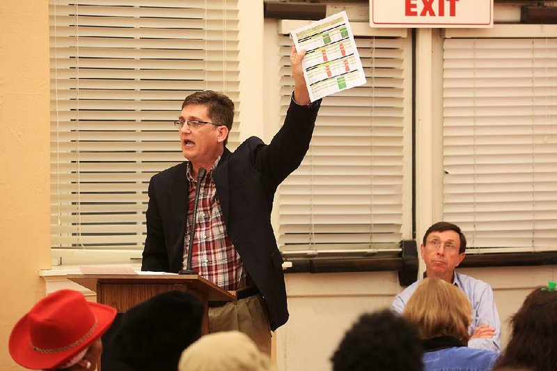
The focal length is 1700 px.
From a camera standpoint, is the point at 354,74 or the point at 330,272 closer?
the point at 354,74

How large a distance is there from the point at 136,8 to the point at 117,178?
100cm

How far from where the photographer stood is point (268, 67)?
1030 cm

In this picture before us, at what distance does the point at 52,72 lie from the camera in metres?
9.60

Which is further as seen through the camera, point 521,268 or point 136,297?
point 521,268

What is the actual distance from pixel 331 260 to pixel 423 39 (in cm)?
150

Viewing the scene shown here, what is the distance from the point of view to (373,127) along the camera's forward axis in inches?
415

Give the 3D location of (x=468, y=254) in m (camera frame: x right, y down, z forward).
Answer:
(1.18, 0.43, 10.55)

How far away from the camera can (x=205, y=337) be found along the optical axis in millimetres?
3238

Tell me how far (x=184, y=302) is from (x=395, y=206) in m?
6.51

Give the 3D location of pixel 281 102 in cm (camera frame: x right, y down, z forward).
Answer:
(2, -51, 1031)

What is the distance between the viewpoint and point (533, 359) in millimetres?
4605

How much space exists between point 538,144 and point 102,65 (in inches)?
113

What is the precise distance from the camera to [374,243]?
34.6 ft

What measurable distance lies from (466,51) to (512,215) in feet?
3.55

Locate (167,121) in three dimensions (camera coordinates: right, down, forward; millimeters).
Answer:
(-648, -371, 9891)

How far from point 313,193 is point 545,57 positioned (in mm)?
1755

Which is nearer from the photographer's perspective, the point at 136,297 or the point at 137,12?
the point at 136,297

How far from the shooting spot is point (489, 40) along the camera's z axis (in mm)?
10695

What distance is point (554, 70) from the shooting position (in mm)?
10789

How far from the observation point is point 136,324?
399 centimetres
